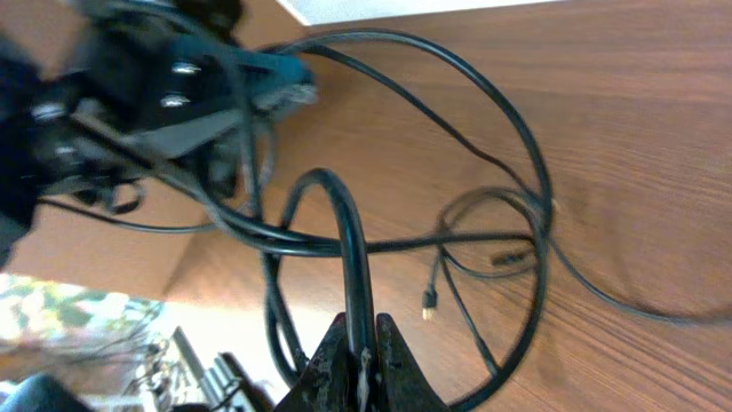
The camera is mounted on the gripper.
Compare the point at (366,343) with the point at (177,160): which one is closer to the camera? point at (366,343)
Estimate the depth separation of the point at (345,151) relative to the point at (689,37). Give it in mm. 294
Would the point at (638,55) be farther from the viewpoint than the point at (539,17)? Nope.
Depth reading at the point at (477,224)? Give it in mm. 476
